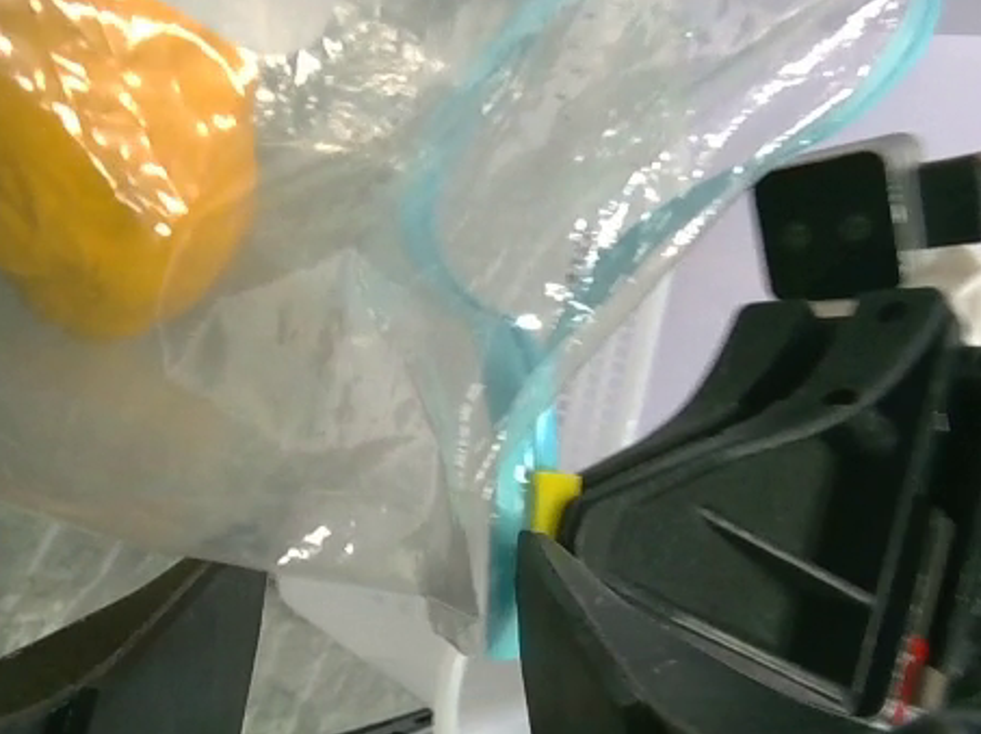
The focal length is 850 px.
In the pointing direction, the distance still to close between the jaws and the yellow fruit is 0.04 meters.
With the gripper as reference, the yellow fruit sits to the left.
